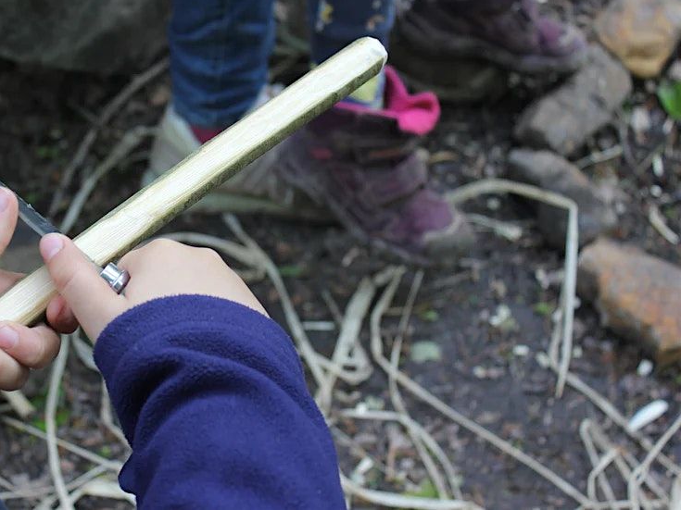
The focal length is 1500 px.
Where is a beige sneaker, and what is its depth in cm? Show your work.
Location: (240, 186)
Edge pixels: (155, 141), (327, 220)
Span in pixels = sqrt((327 - 155)^2 + (220 - 141)^2) = 189 px
Physical span: about 17.3 cm
Depth = focal length * physical span / span in pixels = 1500 * 17.3 / 189 = 137.3 cm
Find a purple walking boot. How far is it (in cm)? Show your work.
Location: (378, 175)
Edge pixels: (323, 114), (454, 258)
Span in pixels = sqrt((454 - 323)^2 + (258 - 114)^2) = 195 px
Physical span: about 16.9 cm
Depth = focal length * physical span / span in pixels = 1500 * 16.9 / 195 = 130.0 cm
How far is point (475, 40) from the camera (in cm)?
144.3
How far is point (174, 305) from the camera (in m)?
0.859
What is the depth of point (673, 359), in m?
1.309
